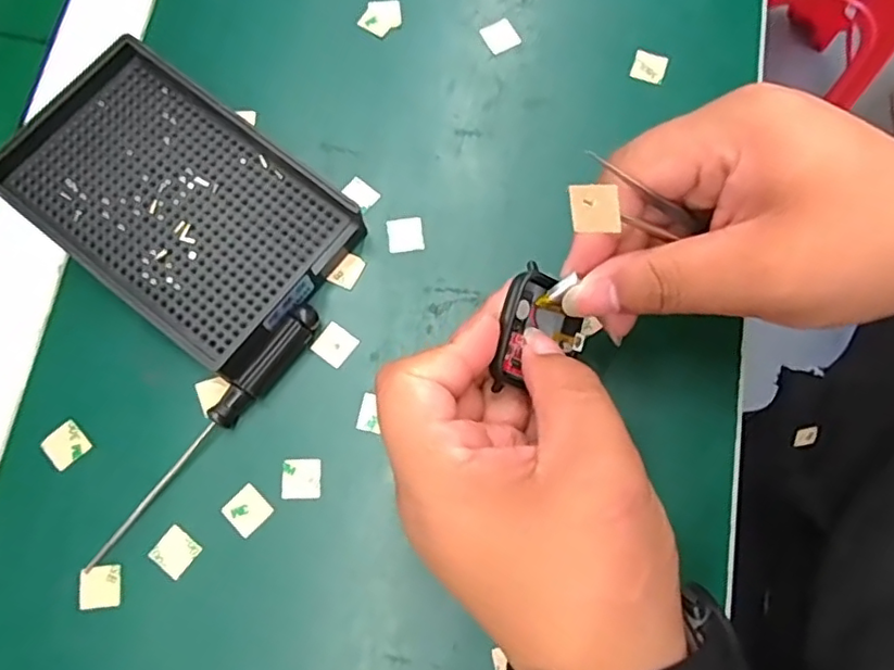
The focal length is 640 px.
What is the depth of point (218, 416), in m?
0.252
